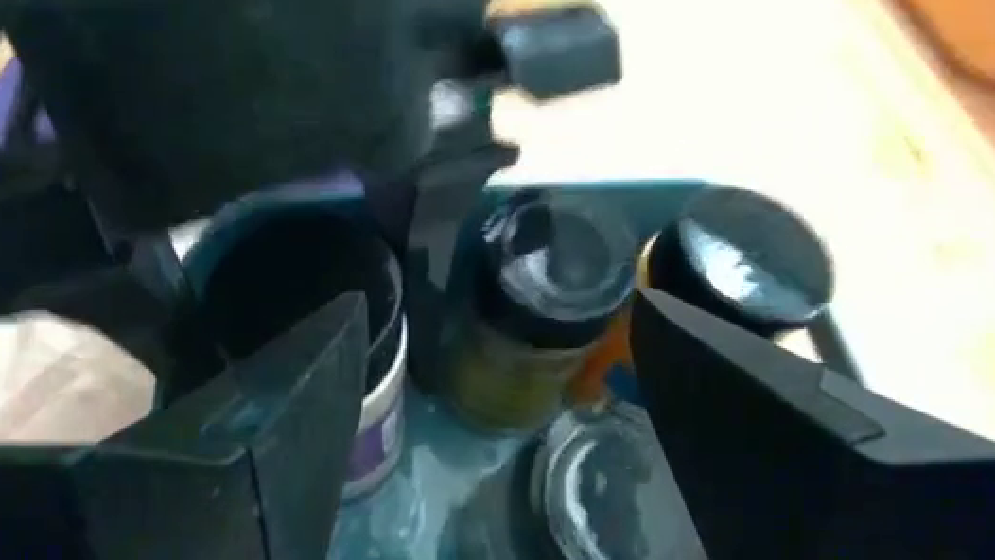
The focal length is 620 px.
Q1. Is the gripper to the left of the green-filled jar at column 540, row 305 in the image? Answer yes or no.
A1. Yes.

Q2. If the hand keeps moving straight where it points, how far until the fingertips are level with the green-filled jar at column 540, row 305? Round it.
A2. About 0.05 meters.

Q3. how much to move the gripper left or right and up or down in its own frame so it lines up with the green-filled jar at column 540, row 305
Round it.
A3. 0.02 meters right, 0.02 meters down.

